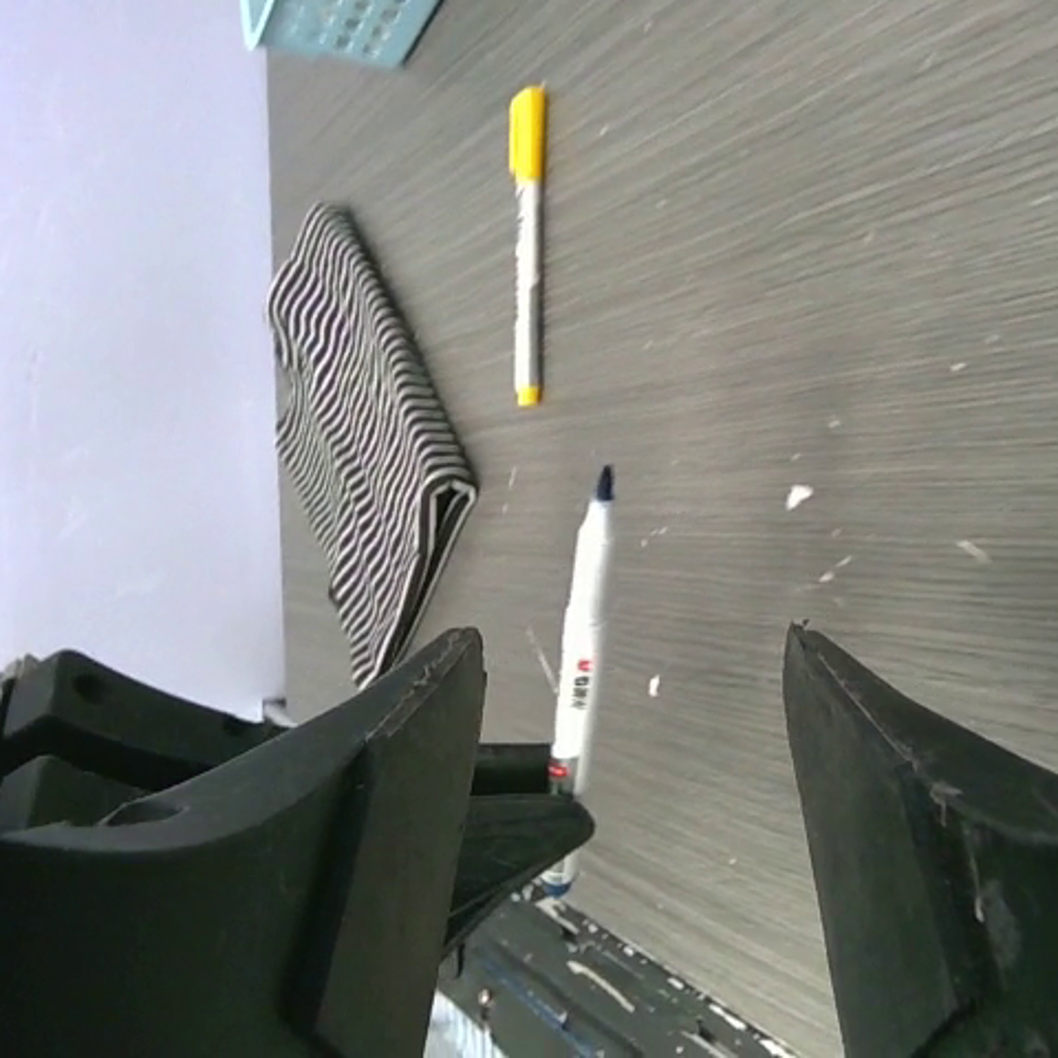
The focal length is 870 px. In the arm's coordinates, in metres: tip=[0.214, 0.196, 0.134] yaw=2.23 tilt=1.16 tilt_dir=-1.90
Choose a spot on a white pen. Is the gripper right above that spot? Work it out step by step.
White pen: pixel (530, 104)
Where the gripper would land: (1009, 603)
Offset right in the image: about -0.213 m
Offset up in the image: about 0.210 m
Image right, in the arm's axes = (cos(yaw), sin(yaw)) = (cos(2.23), sin(2.23)) = (-0.612, 0.790)
Image up, in the arm's axes = (-sin(yaw), cos(yaw)) = (-0.790, -0.612)
Move = offset right * image right + offset up * image up = -0.213 * (-0.612, 0.790) + 0.210 * (-0.790, -0.612) = (-0.036, -0.297) m
Target = tip + move = (0.214, 0.196) + (-0.036, -0.297) = (0.178, -0.101) m
Length of the move = sqrt((-0.036)^2 + (-0.297)^2) = 0.299 m
Lined up (within 0.02 m)? 0.299 >= 0.02, so no
